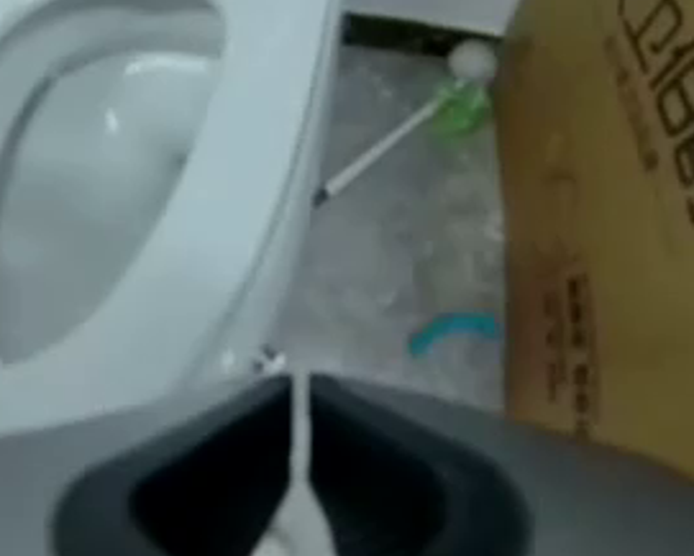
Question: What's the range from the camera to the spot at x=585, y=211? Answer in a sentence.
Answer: Looking through the camera, the spot at x=585, y=211 is about 0.451 metres away.

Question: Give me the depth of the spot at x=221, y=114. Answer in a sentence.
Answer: The camera sees the spot at x=221, y=114 at a depth of 0.191 metres.

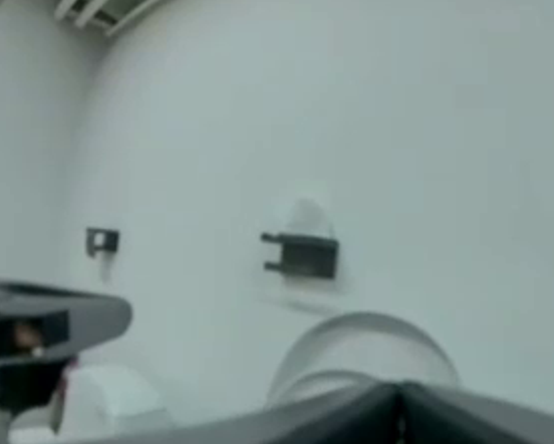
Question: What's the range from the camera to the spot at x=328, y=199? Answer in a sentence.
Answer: Looking through the camera, the spot at x=328, y=199 is about 0.764 metres away.

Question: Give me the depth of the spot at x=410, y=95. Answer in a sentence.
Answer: The camera sees the spot at x=410, y=95 at a depth of 0.671 metres.

